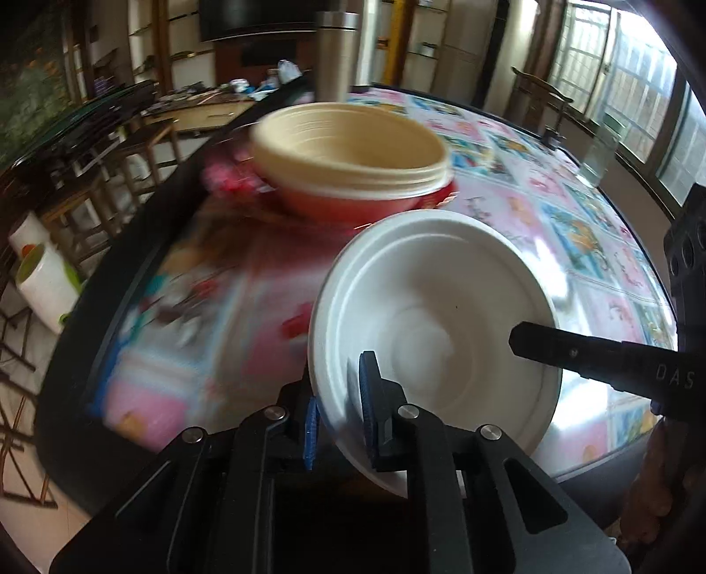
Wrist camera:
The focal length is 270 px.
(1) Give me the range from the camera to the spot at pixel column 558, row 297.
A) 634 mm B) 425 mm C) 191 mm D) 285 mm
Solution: C) 191 mm
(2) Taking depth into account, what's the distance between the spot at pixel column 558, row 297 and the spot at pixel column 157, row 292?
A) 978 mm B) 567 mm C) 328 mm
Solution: C) 328 mm
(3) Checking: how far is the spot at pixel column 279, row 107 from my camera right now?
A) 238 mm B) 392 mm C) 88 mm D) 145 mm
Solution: B) 392 mm
